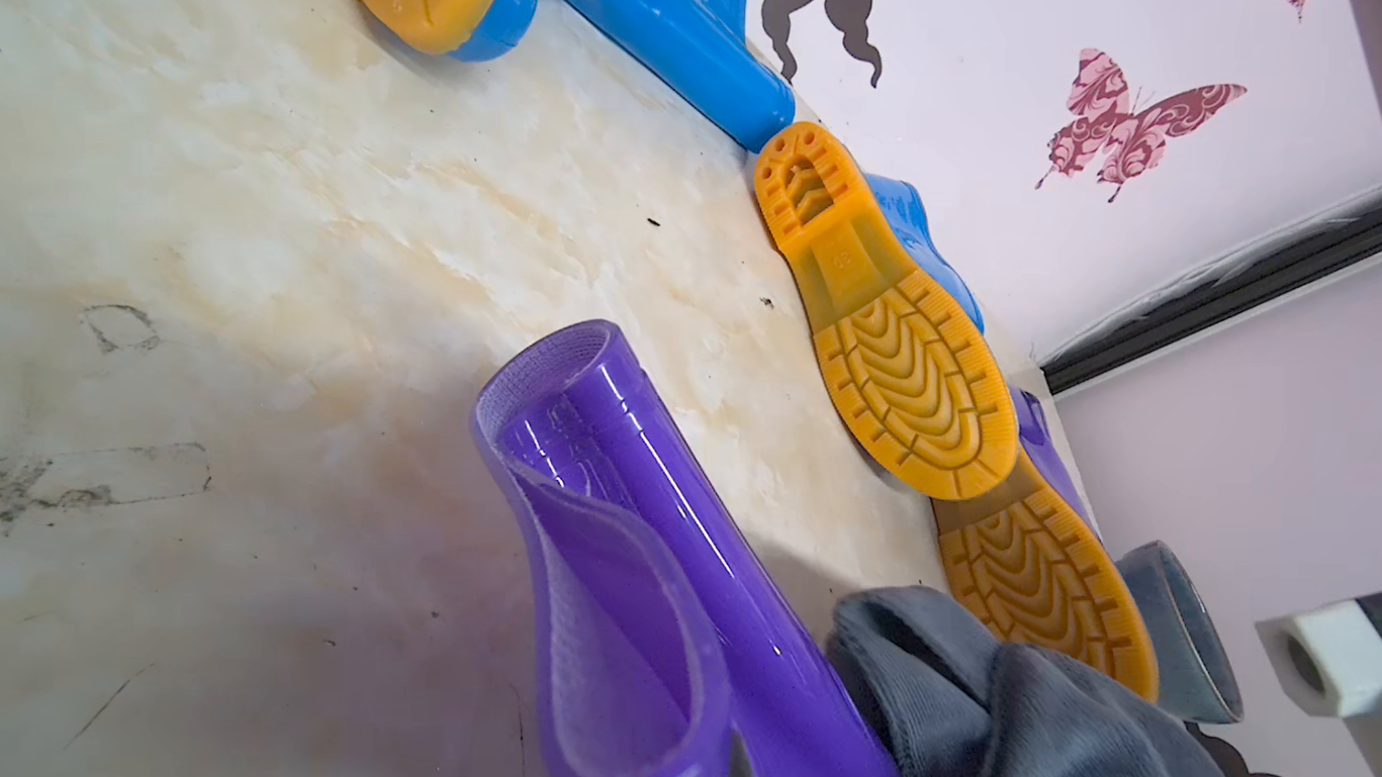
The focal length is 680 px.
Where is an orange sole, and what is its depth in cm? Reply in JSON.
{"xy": [913, 379], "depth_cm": 38.0}
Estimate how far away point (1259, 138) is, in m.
0.71
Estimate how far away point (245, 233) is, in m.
0.19
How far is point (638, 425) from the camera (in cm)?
16.9
